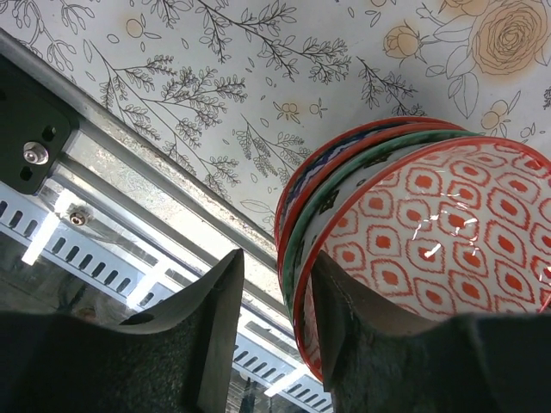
i need the depth for the spot at pixel (460, 168)
I need it in inches. Format: JSON Answer: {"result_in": 6.1}
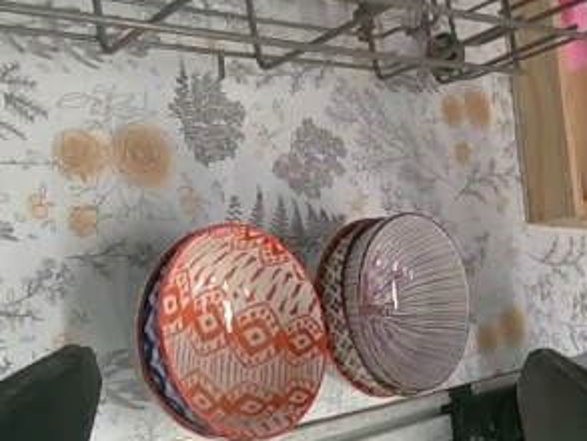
i need the depth for the spot at pixel (303, 215)
I need it in inches. Format: JSON Answer: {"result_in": 22.0}
